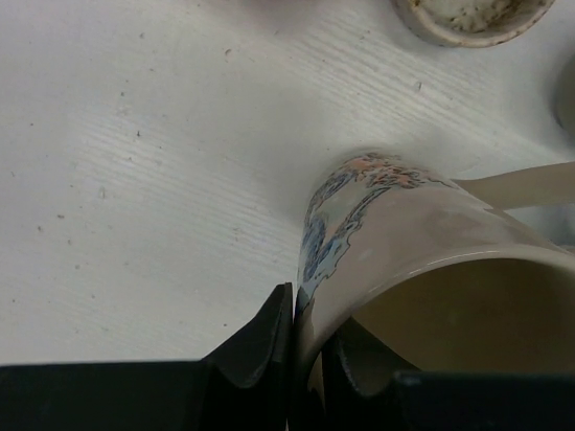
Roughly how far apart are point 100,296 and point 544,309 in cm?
23.8

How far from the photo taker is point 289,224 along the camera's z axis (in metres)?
0.240

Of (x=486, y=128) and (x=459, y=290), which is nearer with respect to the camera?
(x=459, y=290)

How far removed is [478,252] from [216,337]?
0.214 meters

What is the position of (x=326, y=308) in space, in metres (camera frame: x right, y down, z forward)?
(0.009, 0.021, 0.092)

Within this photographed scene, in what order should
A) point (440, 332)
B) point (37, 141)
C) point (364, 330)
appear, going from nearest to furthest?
point (364, 330)
point (440, 332)
point (37, 141)

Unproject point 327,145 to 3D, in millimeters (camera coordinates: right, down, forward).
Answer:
(22, -38, 226)

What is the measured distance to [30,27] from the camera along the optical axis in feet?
0.700

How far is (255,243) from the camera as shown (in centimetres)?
24.4

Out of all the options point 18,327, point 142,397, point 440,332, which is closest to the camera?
point 142,397

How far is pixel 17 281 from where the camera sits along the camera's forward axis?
10.05 inches

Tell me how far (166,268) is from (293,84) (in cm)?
13.0

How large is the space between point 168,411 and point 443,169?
22.3 centimetres

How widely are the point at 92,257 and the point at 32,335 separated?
71 mm

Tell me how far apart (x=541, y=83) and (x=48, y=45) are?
0.257 m

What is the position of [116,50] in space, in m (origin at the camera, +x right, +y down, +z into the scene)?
(-0.087, -0.084, 0.215)

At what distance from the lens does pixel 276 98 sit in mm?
220

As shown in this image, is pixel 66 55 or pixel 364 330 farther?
pixel 66 55

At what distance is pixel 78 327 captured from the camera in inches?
10.39

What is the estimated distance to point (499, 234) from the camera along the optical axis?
87mm

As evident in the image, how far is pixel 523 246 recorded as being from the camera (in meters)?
0.083

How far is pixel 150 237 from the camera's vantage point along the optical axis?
24.5 cm

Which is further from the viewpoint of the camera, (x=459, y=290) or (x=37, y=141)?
(x=37, y=141)
